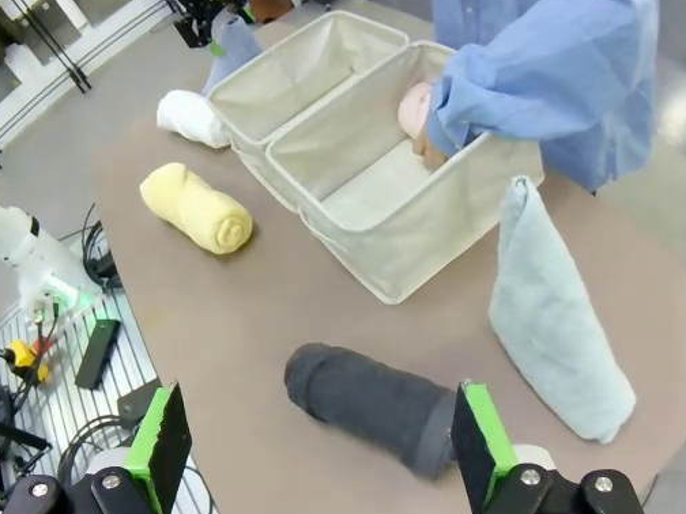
[INFO] the spot at (316, 314) z-depth (mm): 617
[INFO] the spot at (56, 56) z-depth (mm): 3479
[INFO] the dark grey roll at pixel (370, 404) z-depth (mm): 455
[INFO] the spot at (316, 505) z-depth (mm): 481
[INFO] the spot at (311, 265) z-depth (mm): 665
[INFO] the spot at (196, 61) z-depth (mm): 3072
[INFO] the spot at (264, 132) distance from viewpoint (mm): 844
[INFO] lens-to-spot at (169, 264) distance (mm): 756
